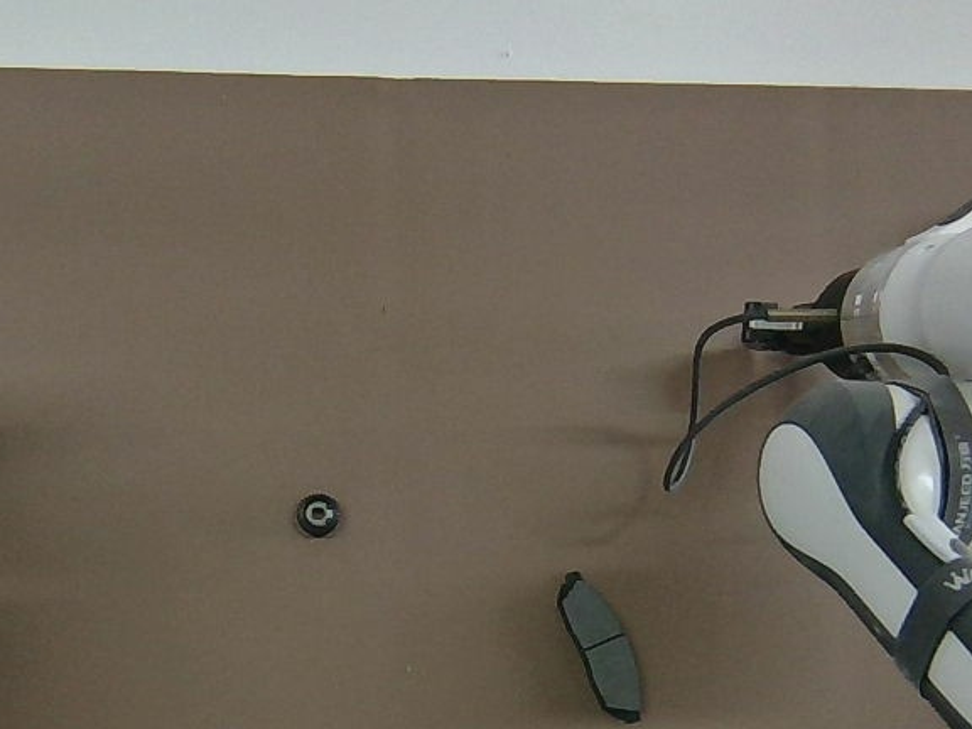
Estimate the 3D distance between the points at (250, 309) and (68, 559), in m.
0.24
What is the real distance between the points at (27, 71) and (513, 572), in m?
0.56
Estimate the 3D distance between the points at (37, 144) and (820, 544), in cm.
67.7
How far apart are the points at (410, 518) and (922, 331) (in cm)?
38.7
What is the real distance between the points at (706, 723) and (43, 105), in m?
0.71
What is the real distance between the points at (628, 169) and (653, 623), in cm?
36.3
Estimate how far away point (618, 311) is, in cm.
90.3
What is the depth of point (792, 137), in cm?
92.7
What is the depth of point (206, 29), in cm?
93.7
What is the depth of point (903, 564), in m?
0.53
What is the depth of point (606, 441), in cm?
89.2
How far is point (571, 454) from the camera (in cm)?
88.9
